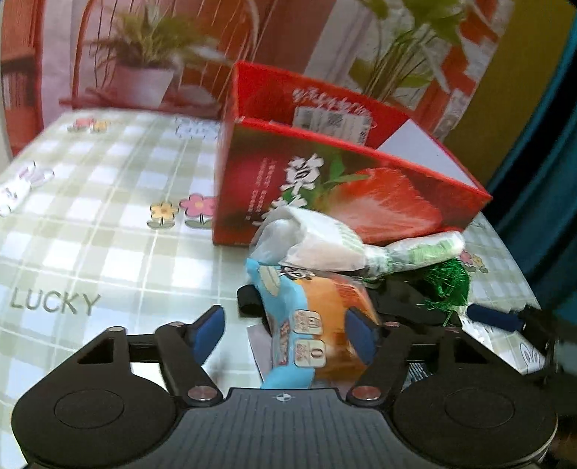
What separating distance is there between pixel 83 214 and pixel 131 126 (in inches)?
7.98

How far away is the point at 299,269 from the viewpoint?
20.4 centimetres

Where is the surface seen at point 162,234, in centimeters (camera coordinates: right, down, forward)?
(-11.7, 0.0, 24.2)

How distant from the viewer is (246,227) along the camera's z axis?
243 mm

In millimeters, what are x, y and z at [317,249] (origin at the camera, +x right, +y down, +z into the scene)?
(21, 11, 204)

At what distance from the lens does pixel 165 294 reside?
0.202 metres

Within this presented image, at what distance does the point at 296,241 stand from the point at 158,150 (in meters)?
0.252

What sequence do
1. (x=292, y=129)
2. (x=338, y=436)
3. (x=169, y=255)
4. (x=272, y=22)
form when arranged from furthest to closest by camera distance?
(x=272, y=22) → (x=169, y=255) → (x=292, y=129) → (x=338, y=436)

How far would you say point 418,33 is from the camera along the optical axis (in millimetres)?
412

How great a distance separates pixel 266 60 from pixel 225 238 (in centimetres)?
39.0

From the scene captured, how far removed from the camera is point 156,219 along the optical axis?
0.826ft

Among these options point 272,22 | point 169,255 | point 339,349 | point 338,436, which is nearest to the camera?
point 338,436

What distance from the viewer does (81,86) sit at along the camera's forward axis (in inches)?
16.61

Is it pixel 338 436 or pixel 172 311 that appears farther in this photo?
pixel 172 311

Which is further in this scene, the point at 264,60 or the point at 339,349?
the point at 264,60

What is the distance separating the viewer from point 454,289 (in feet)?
0.876

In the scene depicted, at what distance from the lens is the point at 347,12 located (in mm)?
387

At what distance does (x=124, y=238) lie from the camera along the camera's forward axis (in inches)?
8.80

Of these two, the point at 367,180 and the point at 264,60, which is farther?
the point at 264,60

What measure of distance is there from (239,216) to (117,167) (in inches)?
7.29

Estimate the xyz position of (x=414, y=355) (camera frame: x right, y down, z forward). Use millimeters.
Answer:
(44, 41, 82)

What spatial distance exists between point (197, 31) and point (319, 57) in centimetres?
23.8

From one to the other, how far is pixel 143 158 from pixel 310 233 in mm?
248
